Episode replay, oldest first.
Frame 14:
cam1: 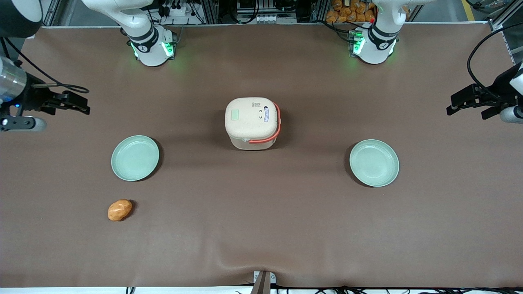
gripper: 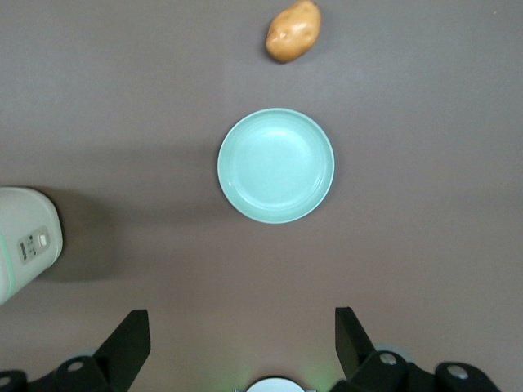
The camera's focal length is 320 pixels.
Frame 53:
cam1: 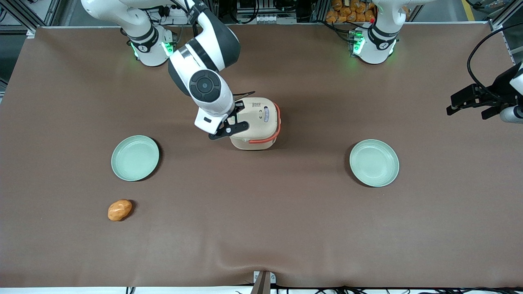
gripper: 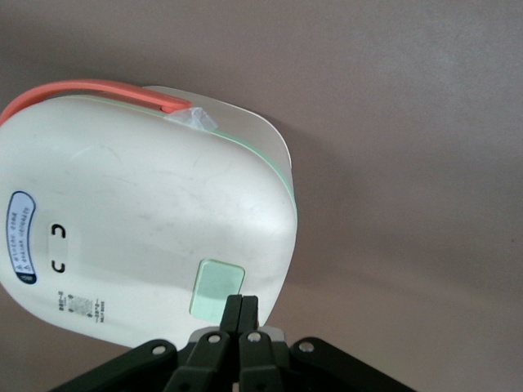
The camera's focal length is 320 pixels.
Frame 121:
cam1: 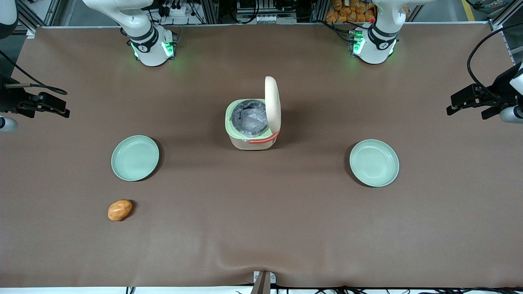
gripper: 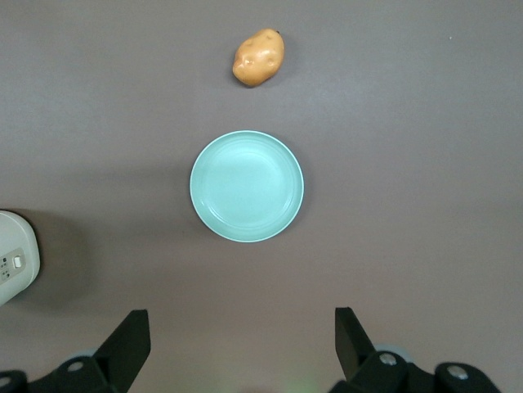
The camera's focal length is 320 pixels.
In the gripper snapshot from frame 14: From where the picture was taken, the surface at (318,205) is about 58.1 cm away.
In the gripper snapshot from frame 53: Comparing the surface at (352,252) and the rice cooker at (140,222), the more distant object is the surface at (352,252).
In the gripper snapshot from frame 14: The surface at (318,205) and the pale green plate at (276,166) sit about 10.8 cm from each other.
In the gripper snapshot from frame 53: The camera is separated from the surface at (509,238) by 35.4 cm.
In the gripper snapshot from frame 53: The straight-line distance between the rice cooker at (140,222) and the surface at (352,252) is 27.5 cm.
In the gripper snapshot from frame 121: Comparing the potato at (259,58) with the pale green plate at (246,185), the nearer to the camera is the potato.
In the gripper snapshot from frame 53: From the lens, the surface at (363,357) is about 44.2 cm away.
